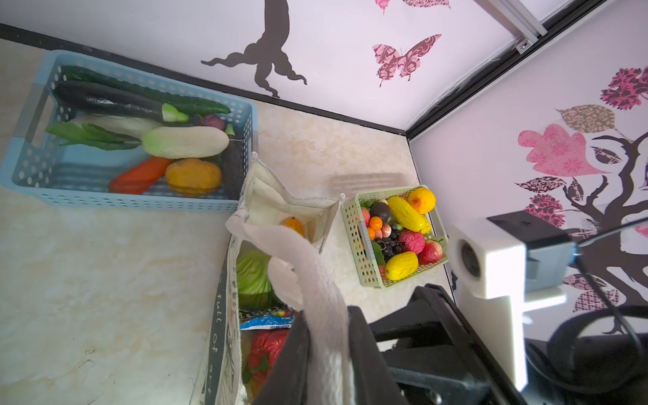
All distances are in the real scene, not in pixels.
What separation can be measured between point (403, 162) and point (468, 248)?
716mm

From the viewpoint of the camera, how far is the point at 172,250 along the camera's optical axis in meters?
0.38

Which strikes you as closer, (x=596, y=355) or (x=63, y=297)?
(x=596, y=355)

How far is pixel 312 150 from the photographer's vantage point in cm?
61.5

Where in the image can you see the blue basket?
(35,165)

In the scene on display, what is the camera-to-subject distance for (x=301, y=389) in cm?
6.1

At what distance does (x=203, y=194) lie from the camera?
0.40 meters

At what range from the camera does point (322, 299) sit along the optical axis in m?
0.08

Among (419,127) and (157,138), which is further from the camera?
(419,127)

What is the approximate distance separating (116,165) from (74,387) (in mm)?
293

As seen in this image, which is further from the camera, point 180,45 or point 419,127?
point 419,127

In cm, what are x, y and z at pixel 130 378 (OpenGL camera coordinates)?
(-27.3, -24.0, -31.3)

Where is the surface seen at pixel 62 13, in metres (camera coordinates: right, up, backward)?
(-0.457, 0.288, -0.388)

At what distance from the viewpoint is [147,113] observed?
0.38 metres

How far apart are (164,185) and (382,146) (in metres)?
0.62

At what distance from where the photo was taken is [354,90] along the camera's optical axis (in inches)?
27.19

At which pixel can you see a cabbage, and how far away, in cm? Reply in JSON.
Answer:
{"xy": [252, 276], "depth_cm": 35.9}

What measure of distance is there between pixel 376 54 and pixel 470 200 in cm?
50.9

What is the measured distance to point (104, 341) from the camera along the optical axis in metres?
0.31

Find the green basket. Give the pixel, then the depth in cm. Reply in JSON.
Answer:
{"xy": [350, 224], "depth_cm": 55.4}
